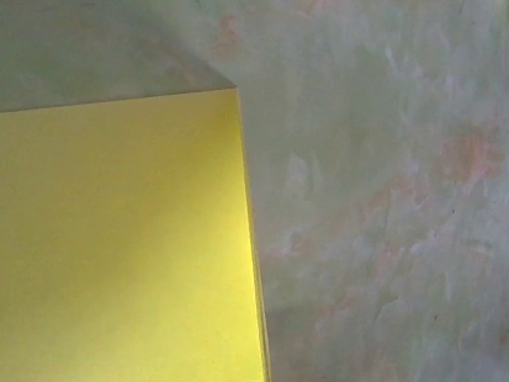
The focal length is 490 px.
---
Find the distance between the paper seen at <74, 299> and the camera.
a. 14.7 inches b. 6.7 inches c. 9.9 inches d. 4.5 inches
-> d
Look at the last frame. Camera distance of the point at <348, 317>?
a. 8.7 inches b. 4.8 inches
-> a
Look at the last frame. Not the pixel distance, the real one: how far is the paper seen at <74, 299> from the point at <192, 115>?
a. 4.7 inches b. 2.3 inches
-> b
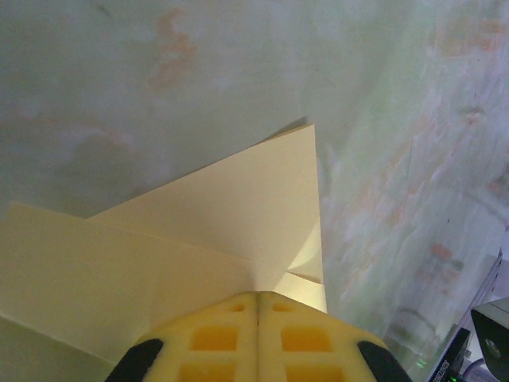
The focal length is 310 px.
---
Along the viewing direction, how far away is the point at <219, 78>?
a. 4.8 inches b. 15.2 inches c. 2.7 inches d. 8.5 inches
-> c
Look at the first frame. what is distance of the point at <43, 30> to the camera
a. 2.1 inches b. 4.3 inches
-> b
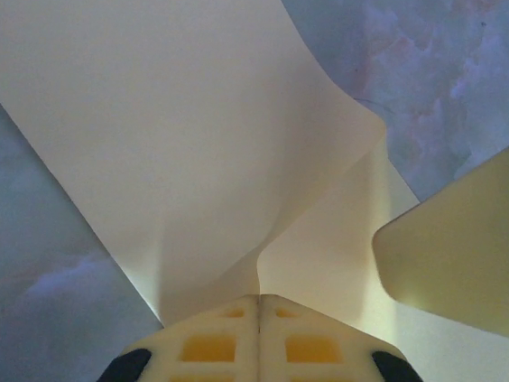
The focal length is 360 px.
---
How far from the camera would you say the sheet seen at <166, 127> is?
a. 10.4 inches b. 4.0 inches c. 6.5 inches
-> b
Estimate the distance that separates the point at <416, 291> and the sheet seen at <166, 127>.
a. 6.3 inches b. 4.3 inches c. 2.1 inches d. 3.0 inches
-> d
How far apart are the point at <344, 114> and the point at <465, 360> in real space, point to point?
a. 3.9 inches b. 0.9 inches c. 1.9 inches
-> a
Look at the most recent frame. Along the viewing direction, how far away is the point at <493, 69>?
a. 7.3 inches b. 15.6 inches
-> a
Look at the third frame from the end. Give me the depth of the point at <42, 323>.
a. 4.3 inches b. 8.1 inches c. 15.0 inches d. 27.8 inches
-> a
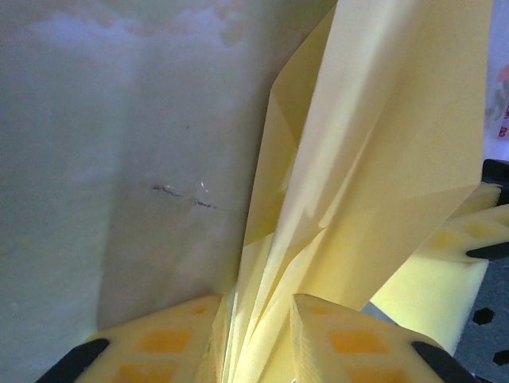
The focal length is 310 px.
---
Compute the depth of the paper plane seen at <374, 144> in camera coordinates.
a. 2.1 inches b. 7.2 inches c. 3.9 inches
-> c
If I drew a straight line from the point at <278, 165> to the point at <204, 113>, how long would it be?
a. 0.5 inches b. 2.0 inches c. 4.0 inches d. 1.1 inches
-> d
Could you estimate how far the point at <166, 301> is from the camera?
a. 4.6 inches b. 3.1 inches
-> b
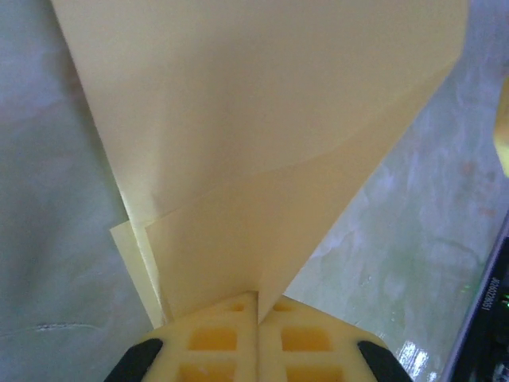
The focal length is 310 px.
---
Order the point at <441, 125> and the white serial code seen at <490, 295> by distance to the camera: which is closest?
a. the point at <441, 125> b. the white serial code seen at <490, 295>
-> a
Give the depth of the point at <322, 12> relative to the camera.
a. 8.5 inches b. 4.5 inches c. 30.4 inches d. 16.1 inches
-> b
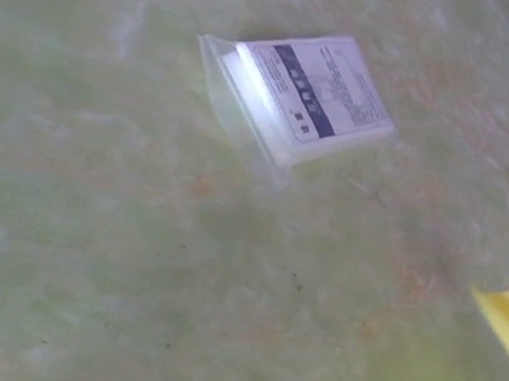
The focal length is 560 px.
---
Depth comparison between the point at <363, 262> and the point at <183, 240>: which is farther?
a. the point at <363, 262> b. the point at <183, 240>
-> a
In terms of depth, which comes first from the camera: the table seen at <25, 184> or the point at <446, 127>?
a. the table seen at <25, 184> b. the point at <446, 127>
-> a
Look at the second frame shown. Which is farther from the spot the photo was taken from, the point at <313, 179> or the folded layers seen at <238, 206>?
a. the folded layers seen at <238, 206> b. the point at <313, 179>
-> b
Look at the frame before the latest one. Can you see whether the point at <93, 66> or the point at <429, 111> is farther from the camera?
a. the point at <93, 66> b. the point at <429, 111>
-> b
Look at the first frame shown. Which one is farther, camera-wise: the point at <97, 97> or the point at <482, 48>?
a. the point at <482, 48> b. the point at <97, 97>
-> a
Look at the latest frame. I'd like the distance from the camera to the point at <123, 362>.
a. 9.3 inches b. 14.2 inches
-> a
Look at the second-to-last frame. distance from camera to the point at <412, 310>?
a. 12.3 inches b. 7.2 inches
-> b
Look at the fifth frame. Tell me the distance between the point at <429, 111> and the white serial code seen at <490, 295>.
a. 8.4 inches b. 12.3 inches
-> a
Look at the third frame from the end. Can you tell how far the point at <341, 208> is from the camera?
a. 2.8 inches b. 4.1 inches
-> b
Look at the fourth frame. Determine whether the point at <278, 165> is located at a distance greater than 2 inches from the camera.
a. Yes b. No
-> a
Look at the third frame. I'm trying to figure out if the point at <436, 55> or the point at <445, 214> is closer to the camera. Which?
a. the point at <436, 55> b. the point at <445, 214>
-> b
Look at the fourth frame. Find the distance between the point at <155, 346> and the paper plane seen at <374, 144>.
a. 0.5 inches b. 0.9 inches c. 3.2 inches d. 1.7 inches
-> c
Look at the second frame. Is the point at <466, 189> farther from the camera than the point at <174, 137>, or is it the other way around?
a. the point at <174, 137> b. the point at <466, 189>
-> b
